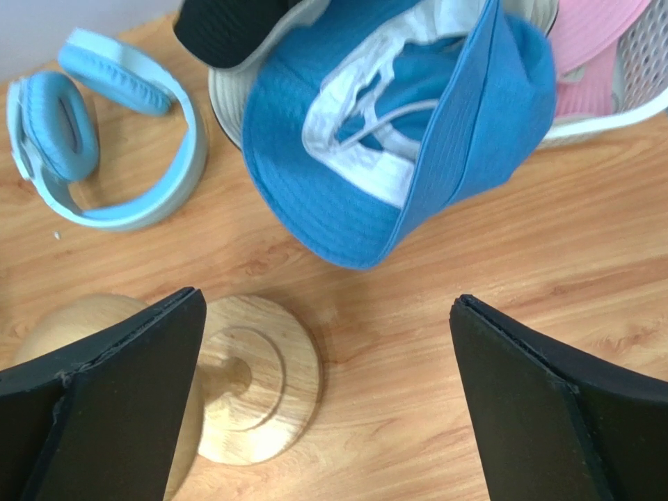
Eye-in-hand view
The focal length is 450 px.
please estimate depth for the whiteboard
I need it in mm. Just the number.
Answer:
no whiteboard in view
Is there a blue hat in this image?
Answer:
yes
